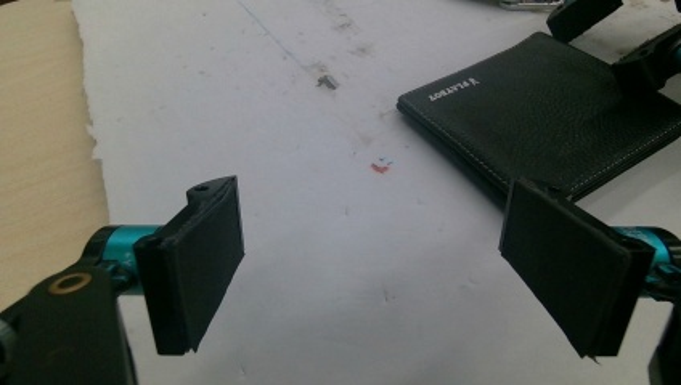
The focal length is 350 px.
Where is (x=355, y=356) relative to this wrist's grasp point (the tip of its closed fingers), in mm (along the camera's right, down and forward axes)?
(-4, 53, 15)

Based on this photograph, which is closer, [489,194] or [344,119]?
[489,194]

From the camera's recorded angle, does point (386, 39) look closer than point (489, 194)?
No

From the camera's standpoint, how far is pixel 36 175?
0.202 meters

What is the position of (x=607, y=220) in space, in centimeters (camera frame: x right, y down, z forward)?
(12.1, 1.3, 15.6)

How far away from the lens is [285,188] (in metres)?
0.179

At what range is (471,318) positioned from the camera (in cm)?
13.4

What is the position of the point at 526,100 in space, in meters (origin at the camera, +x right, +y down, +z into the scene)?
(0.100, -0.050, 0.187)

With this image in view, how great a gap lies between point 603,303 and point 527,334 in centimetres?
7.1

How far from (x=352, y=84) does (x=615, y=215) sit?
159 mm

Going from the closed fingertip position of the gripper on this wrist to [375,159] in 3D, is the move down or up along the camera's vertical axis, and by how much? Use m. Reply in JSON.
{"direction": "up", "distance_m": 0.025}

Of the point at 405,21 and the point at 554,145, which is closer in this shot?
the point at 554,145

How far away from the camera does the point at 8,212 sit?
0.617 feet

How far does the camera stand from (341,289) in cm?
14.5

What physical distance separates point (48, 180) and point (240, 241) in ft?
0.559

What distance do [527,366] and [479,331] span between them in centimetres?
1.9

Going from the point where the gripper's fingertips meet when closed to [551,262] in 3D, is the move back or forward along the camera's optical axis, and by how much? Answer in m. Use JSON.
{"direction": "back", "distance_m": 0.030}

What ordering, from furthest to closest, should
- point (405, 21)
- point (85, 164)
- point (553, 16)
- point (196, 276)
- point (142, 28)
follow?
point (142, 28) > point (405, 21) > point (553, 16) > point (85, 164) > point (196, 276)

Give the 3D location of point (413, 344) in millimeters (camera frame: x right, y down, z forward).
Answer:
(27, 57, 130)

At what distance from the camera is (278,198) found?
0.175m

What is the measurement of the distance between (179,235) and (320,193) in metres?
0.107

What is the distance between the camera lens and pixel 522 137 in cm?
17.2

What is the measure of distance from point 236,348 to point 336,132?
0.122m

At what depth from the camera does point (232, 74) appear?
0.242 m

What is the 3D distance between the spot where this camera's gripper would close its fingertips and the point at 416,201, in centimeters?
6.1

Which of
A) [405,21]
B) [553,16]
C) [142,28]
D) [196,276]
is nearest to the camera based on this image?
[196,276]

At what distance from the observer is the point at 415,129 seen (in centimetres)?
19.9
